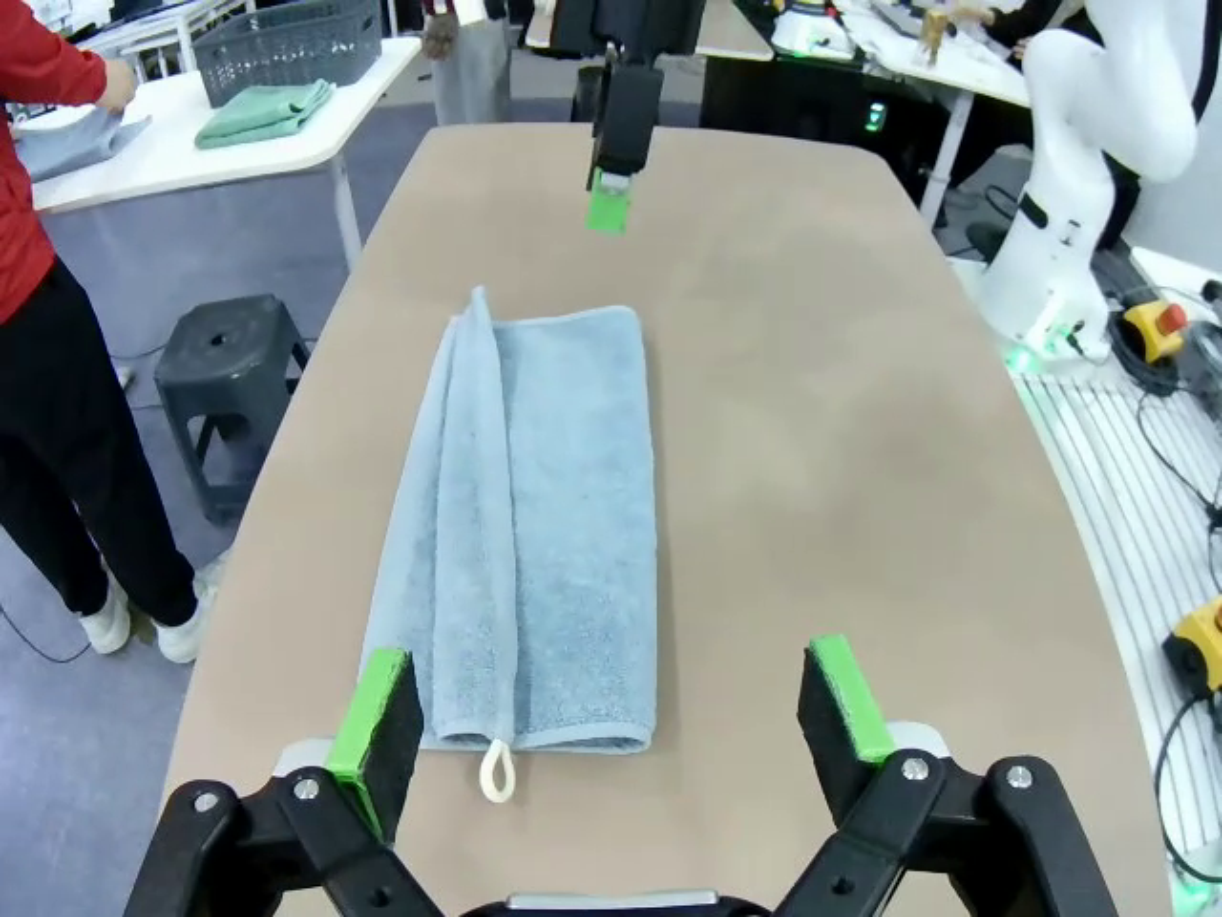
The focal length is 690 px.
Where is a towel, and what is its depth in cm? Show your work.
Position in the image: (516, 591)
Opposite edges: (384, 545), (655, 545)
Span in the image = 655 - 384 = 271 px
True span ≈ 16.8 cm
Depth = focal length * true span / span in the image = 690 * 16.8 / 271 = 42.8 cm
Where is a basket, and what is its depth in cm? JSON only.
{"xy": [298, 42], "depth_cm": 88.4}
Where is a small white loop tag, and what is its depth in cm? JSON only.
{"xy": [499, 753], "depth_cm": 33.4}
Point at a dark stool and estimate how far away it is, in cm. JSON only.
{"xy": [222, 367], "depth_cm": 119.5}
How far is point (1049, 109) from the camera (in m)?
0.62
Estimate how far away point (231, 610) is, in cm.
38.0
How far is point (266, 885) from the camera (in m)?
0.09
